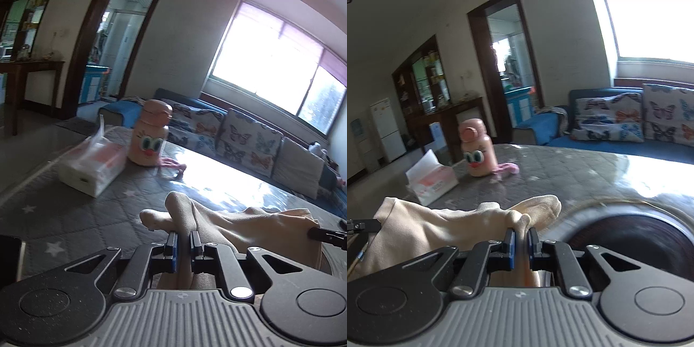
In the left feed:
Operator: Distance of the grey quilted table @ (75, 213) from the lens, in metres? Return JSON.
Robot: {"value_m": 0.279}
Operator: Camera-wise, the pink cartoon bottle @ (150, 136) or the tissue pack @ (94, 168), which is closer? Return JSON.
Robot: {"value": "tissue pack"}
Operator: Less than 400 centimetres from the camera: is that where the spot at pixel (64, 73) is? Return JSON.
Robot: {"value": true}
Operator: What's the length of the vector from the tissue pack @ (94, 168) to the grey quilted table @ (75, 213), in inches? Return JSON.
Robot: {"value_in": 3.1}
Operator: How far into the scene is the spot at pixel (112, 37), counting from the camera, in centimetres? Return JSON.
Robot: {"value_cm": 324.3}
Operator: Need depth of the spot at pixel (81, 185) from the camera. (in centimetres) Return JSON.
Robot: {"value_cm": 31.7}
